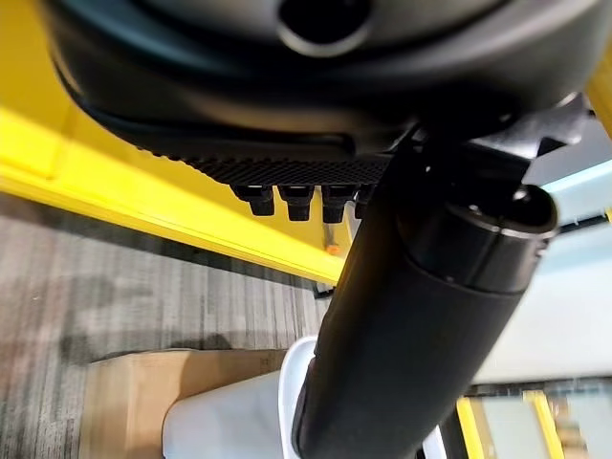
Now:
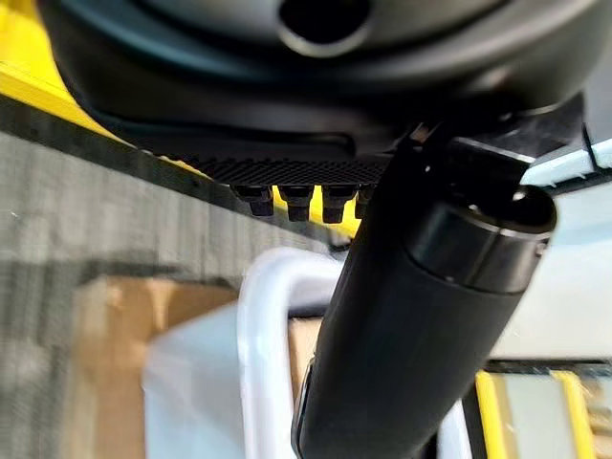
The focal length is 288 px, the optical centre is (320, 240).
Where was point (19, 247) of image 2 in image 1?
[40, 328]
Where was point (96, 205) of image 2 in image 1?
[108, 279]
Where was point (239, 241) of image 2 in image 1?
[234, 298]
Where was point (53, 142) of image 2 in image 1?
[70, 225]
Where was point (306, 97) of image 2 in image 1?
on the gripper
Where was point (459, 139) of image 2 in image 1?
on the gripper
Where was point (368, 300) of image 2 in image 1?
on the gripper
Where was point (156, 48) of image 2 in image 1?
on the gripper
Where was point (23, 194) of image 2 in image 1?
[43, 277]
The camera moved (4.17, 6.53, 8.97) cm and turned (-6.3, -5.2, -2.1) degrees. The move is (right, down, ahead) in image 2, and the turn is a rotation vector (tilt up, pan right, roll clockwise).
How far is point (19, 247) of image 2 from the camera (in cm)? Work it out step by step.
Match in image 1: (40, 328)
Lens distortion: small
With the camera's turn undone = (40, 328) rotated by (6.3, 5.2, 2.1) degrees = (90, 280)
Parallax in x = 90 - 19 = 71 px
Pixels from centre = 90 - 320 = -230 px
Depth = (focal length * move right - pixels from centre * move ahead) / parallax = (288 * 4.17 - (-230) * 8.97) / 71 = (1200.96 - (-2063.1)) / 71 = 3264.06 / 71 = 46.0 cm
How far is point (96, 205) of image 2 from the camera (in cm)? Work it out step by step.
Match in image 1: (108, 279)
Lens distortion: small
With the camera's turn undone = (108, 279) rotated by (6.3, 5.2, 2.1) degrees = (147, 239)
Parallax in x = 147 - 96 = 51 px
Pixels from centre = 147 - 320 = -173 px
Depth = (focal length * move right - pixels from centre * move ahead) / parallax = (288 * 4.17 - (-173) * 8.97) / 51 = (1200.96 - (-1551.81)) / 51 = 2752.77 / 51 = 54.0 cm
